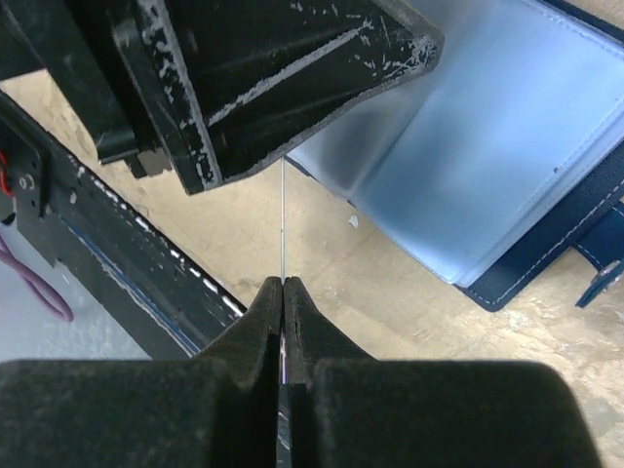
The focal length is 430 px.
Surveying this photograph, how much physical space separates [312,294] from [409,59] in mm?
142

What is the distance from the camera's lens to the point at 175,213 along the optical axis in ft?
0.908

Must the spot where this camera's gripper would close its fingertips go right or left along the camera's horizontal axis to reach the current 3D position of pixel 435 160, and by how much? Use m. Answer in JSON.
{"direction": "right", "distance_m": 0.057}

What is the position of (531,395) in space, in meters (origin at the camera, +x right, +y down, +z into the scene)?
(0.017, 0.012, 0.033)

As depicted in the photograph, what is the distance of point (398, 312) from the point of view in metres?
0.209

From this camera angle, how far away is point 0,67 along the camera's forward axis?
9.0 centimetres

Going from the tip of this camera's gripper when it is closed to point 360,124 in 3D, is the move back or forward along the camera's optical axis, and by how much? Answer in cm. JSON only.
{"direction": "forward", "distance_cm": 2.5}

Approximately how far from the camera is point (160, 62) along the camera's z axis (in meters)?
0.077

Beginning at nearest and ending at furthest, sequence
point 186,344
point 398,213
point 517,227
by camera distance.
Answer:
point 517,227 < point 398,213 < point 186,344

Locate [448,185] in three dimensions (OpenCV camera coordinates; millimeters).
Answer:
(52, -18, 164)

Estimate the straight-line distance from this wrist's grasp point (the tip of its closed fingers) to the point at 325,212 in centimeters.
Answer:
7.3

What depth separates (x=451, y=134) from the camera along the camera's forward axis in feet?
0.522

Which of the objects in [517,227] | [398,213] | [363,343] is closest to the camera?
[517,227]

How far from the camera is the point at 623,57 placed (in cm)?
12.7

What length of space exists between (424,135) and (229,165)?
8.5cm

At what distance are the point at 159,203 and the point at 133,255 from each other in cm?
5.8

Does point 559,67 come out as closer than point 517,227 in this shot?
Yes

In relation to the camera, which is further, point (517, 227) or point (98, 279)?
point (98, 279)

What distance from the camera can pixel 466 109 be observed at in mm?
154

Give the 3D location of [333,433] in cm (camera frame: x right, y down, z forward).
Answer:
(0.2, 1.5, 3.1)

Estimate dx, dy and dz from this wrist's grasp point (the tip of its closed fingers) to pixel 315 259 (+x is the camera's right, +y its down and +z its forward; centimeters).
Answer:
(1.2, -0.4, 7.7)

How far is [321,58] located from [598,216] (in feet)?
0.355

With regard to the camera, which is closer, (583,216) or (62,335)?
(583,216)

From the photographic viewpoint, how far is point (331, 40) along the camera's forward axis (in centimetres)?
10.6

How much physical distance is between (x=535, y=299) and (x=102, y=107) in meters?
0.167

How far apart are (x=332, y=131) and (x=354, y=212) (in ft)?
0.140

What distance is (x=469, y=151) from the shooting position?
0.158m
